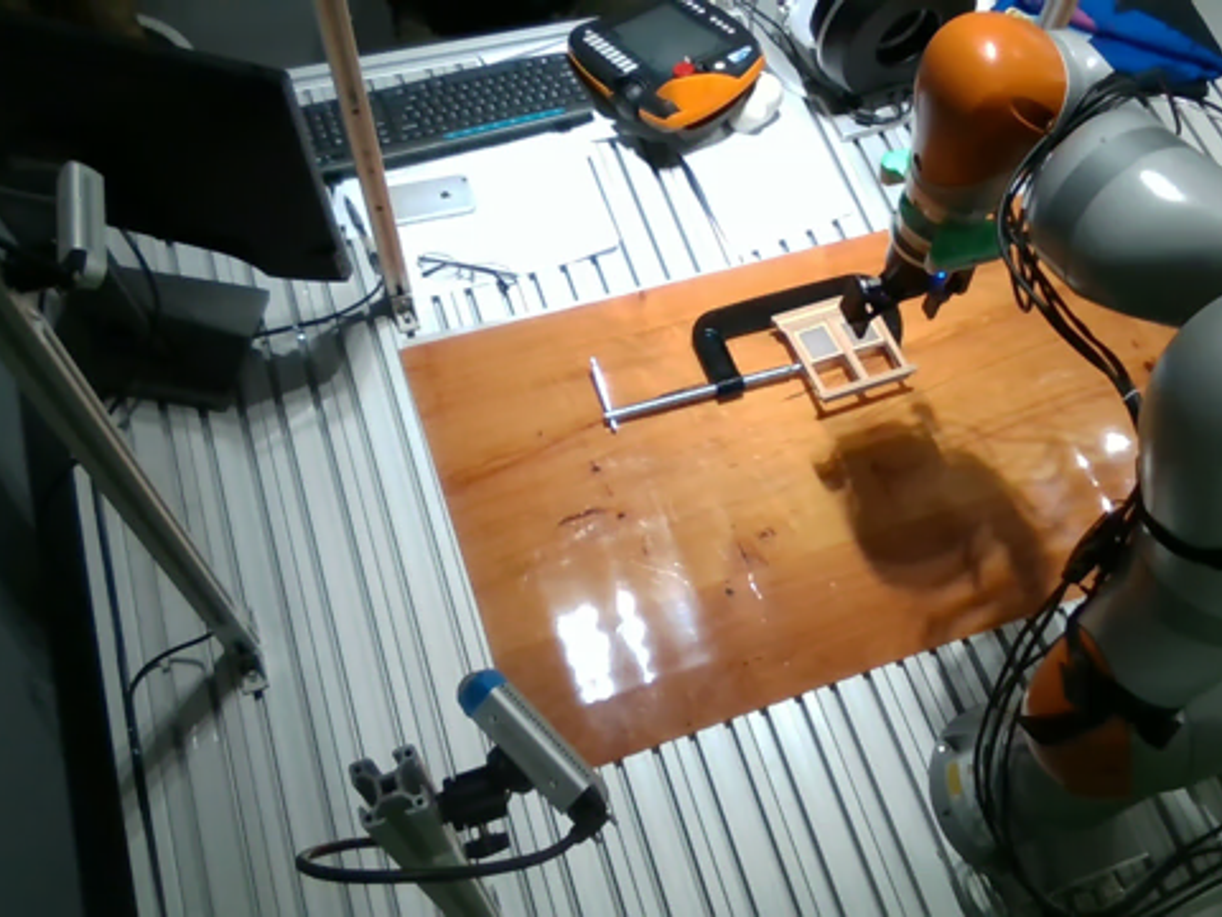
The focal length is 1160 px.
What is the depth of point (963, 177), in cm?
103.6
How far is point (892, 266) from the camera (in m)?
1.22
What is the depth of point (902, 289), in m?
1.25
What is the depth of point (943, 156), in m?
1.03
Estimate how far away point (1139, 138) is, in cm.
85.2
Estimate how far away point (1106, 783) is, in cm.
95.7
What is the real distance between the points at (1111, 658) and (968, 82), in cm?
48.2
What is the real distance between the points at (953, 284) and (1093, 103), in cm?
33.0
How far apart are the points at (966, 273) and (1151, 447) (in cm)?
53.7
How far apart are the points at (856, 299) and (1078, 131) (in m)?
0.39
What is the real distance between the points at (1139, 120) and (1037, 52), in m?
0.13
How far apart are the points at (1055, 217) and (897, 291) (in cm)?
38.2
